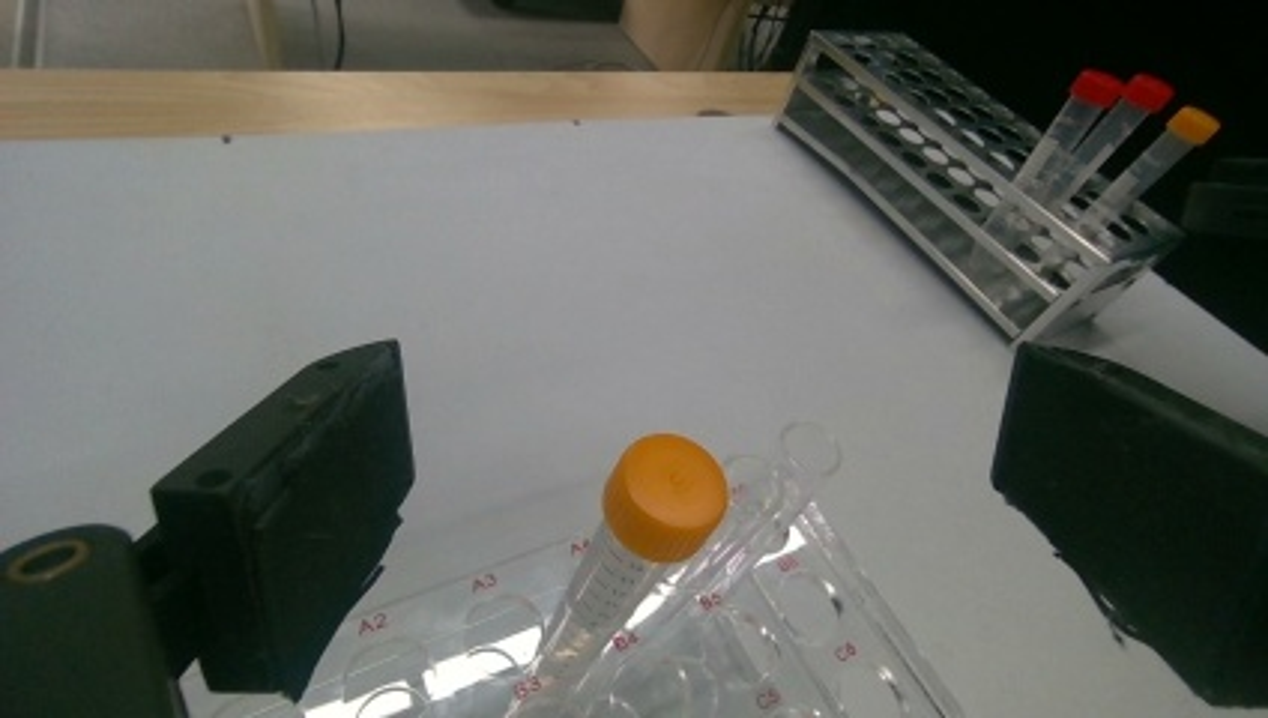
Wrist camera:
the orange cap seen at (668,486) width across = 1.9 cm
